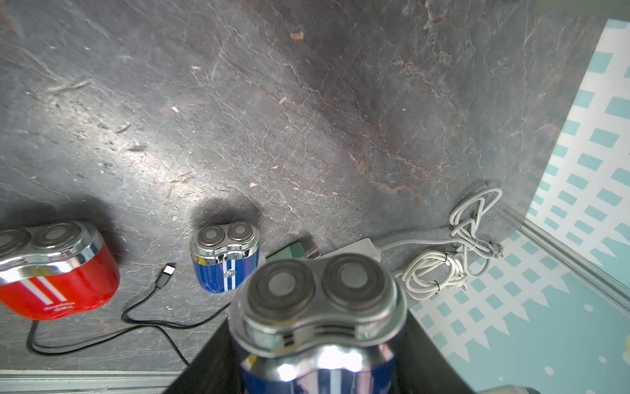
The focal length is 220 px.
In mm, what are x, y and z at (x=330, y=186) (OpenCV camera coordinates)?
(13, -5, 230)

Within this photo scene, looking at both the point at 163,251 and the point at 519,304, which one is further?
the point at 519,304

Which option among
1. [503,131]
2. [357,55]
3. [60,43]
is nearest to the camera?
[60,43]

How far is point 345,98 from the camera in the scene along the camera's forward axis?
0.592 feet

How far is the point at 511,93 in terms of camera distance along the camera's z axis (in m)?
0.264

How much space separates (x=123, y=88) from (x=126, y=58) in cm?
1.5

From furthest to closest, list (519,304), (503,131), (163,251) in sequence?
1. (519,304)
2. (503,131)
3. (163,251)

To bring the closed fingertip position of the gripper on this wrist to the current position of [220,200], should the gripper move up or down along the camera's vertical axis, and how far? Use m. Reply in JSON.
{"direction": "up", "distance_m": 0.043}

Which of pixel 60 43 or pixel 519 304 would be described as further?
pixel 519 304

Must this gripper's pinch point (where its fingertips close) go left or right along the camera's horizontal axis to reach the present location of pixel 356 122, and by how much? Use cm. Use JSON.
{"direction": "right", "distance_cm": 3.5}

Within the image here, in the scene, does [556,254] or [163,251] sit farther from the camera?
[556,254]

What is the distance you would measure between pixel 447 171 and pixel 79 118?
1.187ft

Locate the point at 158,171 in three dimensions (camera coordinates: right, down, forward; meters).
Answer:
(-0.112, -0.013, 0.155)

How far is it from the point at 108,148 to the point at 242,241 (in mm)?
105

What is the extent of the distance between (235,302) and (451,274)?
1.734 feet

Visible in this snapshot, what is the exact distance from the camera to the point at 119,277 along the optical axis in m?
0.176

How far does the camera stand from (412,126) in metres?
0.229

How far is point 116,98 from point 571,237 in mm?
887

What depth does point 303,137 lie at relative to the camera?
7.30 inches

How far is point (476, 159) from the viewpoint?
12.54 inches

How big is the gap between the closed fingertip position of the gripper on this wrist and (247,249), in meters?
0.111

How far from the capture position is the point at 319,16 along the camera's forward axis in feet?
0.463

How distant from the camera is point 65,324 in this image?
19.7cm

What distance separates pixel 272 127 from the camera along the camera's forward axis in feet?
0.557

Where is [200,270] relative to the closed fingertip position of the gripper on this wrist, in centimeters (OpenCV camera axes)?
(-9.9, 1.1, 8.9)

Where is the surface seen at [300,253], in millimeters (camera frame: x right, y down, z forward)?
(-20, 66, 252)

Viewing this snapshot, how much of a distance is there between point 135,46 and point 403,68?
0.604ft
